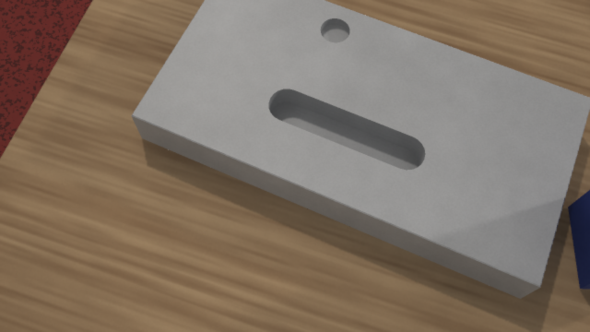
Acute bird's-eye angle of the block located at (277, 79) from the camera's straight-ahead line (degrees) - 69 deg
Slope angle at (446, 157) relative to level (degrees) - 0 deg
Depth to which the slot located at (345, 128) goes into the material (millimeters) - 14 mm
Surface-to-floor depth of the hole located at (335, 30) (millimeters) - 5 mm
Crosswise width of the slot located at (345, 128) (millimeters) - 19 mm
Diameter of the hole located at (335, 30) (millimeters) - 16 mm
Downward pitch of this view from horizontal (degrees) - 66 deg
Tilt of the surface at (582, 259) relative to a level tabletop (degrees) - 90 deg
